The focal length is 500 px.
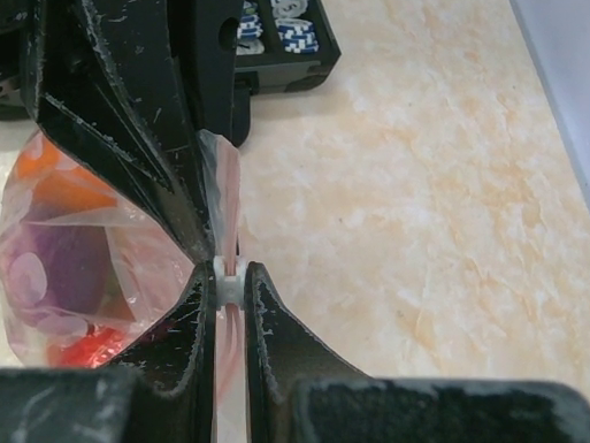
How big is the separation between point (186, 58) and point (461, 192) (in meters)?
0.455

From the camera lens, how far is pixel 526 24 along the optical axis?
0.667 m

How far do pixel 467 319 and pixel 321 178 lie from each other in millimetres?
191

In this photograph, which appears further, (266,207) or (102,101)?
(266,207)

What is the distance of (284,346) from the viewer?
0.289ft

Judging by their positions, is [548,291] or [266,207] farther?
[548,291]

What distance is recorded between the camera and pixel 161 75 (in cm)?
11.9

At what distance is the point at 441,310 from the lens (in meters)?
0.481

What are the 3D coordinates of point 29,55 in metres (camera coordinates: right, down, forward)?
(-0.072, -0.045, 0.127)

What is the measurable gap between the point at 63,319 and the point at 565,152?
0.572 meters

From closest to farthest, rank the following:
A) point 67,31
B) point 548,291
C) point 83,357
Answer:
point 67,31 → point 83,357 → point 548,291

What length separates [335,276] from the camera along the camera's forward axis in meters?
0.458

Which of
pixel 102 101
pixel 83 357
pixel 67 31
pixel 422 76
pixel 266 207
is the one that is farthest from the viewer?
pixel 422 76

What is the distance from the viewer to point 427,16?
60.8 centimetres

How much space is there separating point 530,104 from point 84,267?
55.3 cm

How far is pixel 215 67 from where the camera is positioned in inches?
5.19

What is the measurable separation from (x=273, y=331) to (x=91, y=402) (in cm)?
6.4

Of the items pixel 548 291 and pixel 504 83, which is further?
pixel 504 83

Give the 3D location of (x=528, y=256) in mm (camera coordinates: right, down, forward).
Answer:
(239, 35, 536)

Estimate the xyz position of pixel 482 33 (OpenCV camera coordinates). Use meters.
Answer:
(0.230, -0.232, 0.629)

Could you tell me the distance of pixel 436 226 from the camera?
0.511 metres

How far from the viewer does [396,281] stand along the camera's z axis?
1.563ft

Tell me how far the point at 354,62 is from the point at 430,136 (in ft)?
0.377
